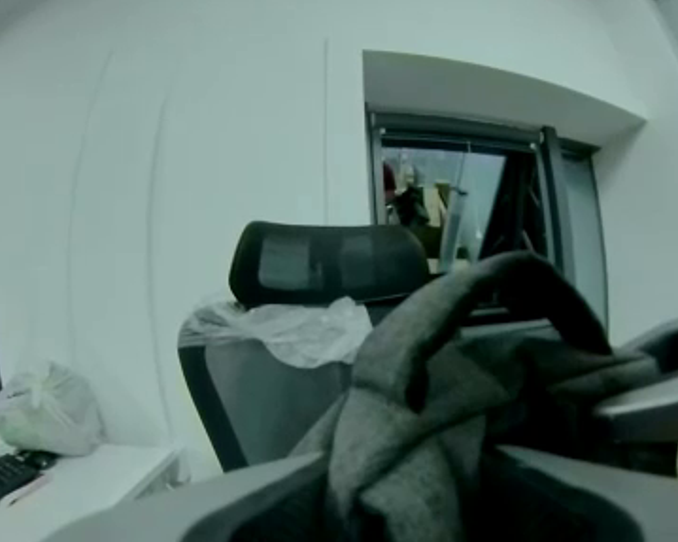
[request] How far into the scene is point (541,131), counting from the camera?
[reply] It's about 96.9 cm away.
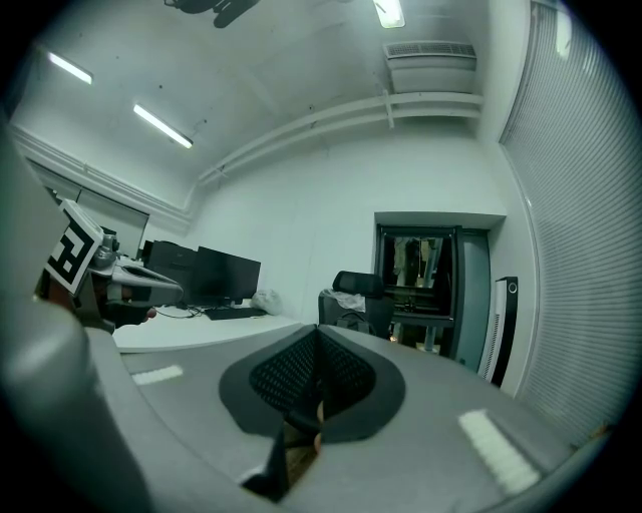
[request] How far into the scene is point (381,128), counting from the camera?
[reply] It's about 153.4 cm away.
